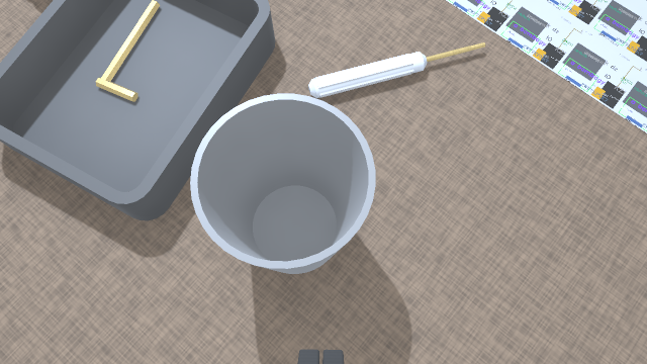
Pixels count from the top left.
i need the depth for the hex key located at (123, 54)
33.3cm
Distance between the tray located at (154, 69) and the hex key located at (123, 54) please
2.1cm
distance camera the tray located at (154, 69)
33.5cm
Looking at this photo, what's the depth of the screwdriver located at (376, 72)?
32.3cm
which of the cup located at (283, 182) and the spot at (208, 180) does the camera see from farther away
the cup located at (283, 182)
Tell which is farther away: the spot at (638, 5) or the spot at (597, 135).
the spot at (638, 5)
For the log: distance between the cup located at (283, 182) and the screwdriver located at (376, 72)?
9.0cm
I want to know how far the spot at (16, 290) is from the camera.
29.4cm
